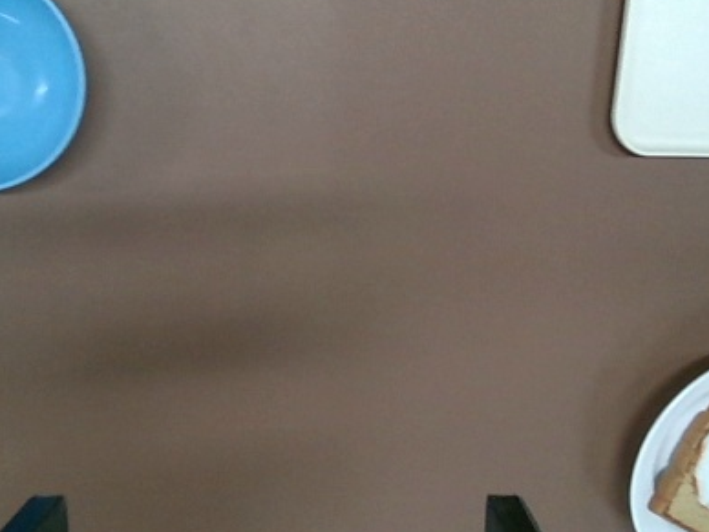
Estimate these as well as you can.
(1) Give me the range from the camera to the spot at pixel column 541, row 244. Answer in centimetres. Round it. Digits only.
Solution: 57
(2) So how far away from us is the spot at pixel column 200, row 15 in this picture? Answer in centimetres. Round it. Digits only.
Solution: 46
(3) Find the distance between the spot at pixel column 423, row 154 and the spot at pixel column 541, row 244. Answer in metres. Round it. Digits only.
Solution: 0.13
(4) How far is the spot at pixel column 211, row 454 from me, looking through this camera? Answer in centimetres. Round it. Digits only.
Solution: 55
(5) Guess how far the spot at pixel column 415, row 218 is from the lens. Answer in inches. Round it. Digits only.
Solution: 21
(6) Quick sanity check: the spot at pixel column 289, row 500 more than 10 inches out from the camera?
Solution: Yes
